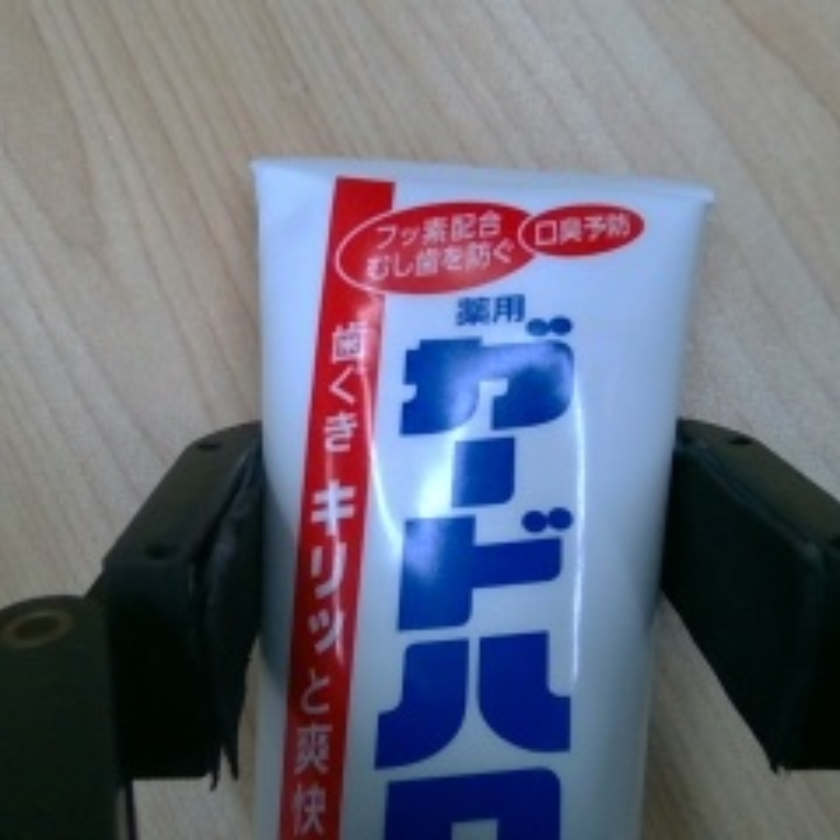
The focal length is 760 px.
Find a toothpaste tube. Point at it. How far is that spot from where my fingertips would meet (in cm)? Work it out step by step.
Where the fingertips would meet: pixel (465, 464), depth ≈ 11.2 cm
Toothpaste tube: pixel (474, 288), depth ≈ 8.9 cm
Ahead = object depth − fingertip depth = 8.9 − 11.2 = -2.3 cm
Right of the fingertips ≈ -0.1 cm
Down from the fingertips ≈ -2.2 cm
Total distance = √(ahead² + right² + down²) = √((-2.3)² + (-0.1)² + (-2.2)²) = 3.2 cm
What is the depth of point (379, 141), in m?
0.11
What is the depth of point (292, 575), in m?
0.08
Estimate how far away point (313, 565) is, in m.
0.07
